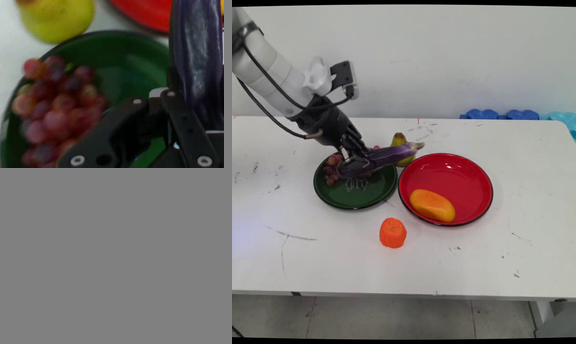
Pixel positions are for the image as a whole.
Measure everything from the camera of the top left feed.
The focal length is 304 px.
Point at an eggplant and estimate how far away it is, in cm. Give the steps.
Location: (197, 43)
Endpoints: (170, 29), (221, 28)
Size in pixels = sqrt((221 - 170)**2 + (29 - 28)**2) = 51 px
Actual size ~ 3.0 cm
Distance = focal length * actual size / size in pixels = 304 * 3.0 / 51 = 17.9 cm
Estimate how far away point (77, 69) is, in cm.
34.2
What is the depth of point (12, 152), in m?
0.33
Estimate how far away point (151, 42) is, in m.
0.34
